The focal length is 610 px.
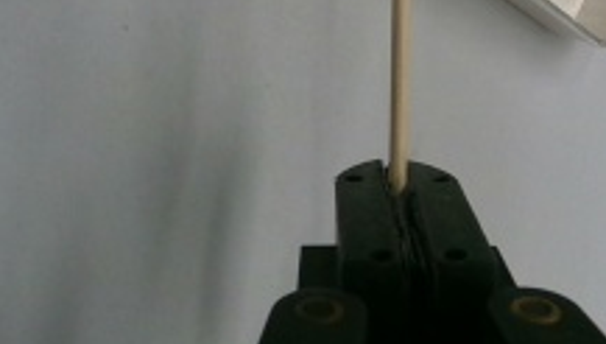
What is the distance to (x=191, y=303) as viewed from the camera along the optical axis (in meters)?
0.121

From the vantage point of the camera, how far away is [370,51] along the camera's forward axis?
149mm

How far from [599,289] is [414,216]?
20.6 centimetres

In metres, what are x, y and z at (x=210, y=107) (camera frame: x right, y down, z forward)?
(-0.018, -0.013, 0.121)

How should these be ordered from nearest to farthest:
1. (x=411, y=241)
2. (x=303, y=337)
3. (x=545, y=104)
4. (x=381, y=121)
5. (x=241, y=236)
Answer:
(x=303, y=337) < (x=411, y=241) < (x=241, y=236) < (x=381, y=121) < (x=545, y=104)

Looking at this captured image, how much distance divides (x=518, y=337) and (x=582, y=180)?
0.194 m

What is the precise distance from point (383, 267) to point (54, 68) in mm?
63

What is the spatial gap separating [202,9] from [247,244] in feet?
0.158

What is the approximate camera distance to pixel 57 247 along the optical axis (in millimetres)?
103

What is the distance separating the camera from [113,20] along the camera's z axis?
10.6 centimetres

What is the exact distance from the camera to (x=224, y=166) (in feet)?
0.406

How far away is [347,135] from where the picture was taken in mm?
146

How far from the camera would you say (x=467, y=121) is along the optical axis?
180 mm

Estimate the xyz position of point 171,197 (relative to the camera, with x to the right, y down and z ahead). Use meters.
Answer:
(-0.025, 0.005, 0.116)

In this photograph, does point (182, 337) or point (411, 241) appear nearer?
point (411, 241)

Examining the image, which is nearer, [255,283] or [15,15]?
[15,15]

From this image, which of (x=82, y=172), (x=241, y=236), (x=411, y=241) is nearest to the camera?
(x=411, y=241)

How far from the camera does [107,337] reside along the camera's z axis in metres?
0.110

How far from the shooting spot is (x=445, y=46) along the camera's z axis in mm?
169

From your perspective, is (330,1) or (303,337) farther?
(330,1)

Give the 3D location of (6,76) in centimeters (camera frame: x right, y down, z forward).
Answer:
(-4.5, -1.5, 9.6)

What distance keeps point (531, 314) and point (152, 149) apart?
2.89 inches

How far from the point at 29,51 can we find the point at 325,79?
64mm
